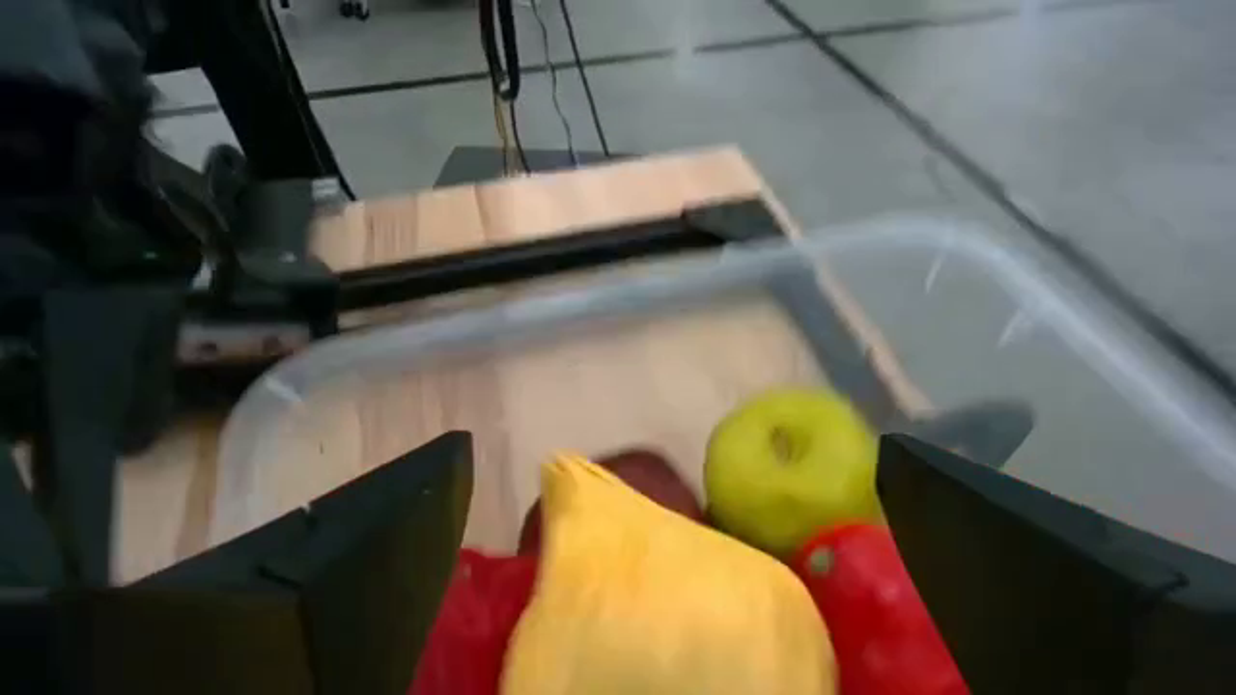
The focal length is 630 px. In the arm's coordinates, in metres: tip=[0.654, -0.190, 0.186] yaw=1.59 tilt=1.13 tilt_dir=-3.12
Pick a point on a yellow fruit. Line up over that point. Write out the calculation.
Yellow fruit: pixel (657, 591)
Spot straight below the gripper: (669, 568)
Gap right in the image ≈ -0.003 m
Gap up in the image ≈ -0.006 m
Image right, in the arm's axes = (cos(yaw), sin(yaw)) = (cos(1.59), sin(1.59)) = (-0.019, 1.000)
Image up, in the arm's axes = (-sin(yaw), cos(yaw)) = (-1.000, -0.019)
Move = gap right × image right + gap up × image up = -0.003 × (-0.019, 1.000) + (-0.006) × (-1.000, -0.019) = (0.006, -0.003) m
New position = tip + move = (0.654, -0.190) + (0.006, -0.003) = (0.660, -0.193) m
Distance to move = √(0.006² + (-0.003)²) = 0.007 m
Lined up already (within 0.02 m)? 0.007 < 0.02, so yes
